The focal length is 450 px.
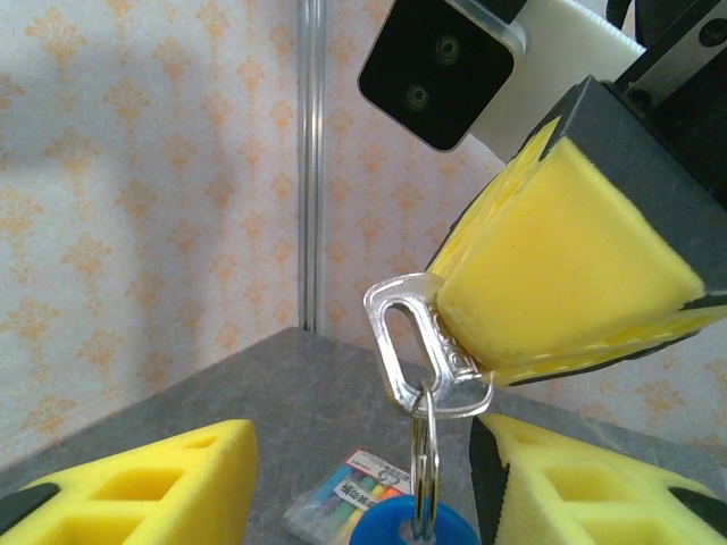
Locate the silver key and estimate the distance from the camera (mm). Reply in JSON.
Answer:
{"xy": [426, 358], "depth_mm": 74}

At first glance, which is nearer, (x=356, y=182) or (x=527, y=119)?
(x=527, y=119)

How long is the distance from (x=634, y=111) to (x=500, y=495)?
91 millimetres

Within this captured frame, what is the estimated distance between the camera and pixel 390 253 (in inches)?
32.57

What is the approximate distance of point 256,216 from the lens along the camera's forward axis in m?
0.785

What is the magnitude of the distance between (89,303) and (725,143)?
2.075 ft

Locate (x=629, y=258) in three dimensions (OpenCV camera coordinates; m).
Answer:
(0.044, -0.002, 0.071)

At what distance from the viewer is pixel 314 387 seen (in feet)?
2.277

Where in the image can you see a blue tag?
[407,527]

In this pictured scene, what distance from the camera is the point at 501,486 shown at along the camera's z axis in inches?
2.90

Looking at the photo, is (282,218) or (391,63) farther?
(282,218)

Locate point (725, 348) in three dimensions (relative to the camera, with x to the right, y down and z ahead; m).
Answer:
(0.486, 0.098, 0.585)

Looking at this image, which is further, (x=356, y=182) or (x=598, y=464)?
(x=356, y=182)

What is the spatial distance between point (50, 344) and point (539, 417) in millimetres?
651

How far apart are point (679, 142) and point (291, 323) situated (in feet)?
2.805

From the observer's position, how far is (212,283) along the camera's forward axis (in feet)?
2.395

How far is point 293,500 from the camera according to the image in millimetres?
474

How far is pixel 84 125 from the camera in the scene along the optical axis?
522mm

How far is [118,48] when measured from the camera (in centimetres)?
53.6

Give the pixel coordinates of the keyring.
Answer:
(424, 454)
